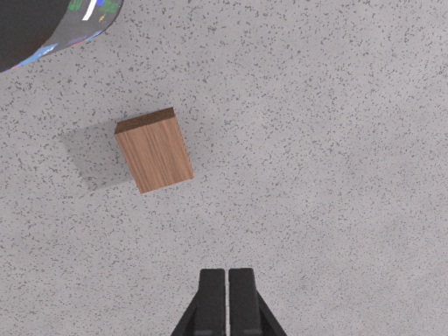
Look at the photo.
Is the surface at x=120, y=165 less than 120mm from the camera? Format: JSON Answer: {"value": false}
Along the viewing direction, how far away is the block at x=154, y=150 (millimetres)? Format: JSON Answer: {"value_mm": 179}
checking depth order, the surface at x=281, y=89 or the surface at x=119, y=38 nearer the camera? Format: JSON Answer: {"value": "surface at x=119, y=38"}
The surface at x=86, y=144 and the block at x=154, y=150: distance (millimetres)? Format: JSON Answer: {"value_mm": 50}
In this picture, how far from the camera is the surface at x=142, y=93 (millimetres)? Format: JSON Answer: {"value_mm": 184}
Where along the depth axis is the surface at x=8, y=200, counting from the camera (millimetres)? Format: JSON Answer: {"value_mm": 197}
